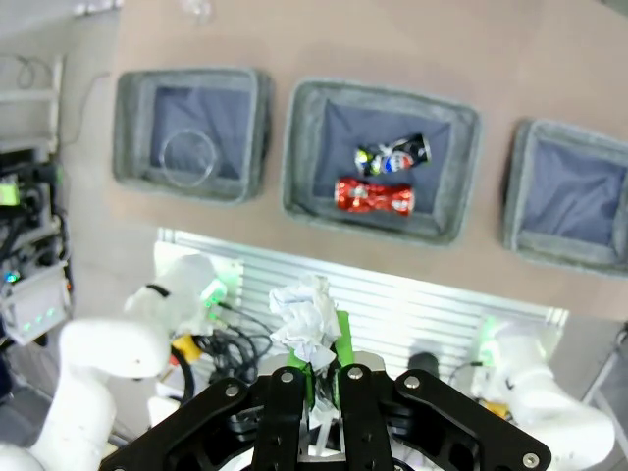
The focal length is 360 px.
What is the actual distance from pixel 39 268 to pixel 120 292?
66.9cm

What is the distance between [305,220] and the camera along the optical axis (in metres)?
0.559

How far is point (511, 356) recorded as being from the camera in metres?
0.669

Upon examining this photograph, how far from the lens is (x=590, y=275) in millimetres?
544

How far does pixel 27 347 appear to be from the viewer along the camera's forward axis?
262.4 centimetres

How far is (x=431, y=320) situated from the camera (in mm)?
795

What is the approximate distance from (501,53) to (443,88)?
0.415ft

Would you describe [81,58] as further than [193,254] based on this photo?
Yes

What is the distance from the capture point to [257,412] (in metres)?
0.100

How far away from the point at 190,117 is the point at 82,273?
1.980 m

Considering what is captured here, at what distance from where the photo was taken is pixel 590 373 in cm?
146.1

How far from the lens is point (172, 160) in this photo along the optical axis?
64.9 cm

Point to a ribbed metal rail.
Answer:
(392,285)

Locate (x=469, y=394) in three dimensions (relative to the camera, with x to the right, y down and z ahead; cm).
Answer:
(41.0, 39.4, 81.7)

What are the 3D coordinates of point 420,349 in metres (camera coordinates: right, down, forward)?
(0.263, 0.258, 0.821)

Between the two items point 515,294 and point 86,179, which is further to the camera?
point 86,179

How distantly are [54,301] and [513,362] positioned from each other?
104.68 inches

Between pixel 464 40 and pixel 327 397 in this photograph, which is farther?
pixel 464 40
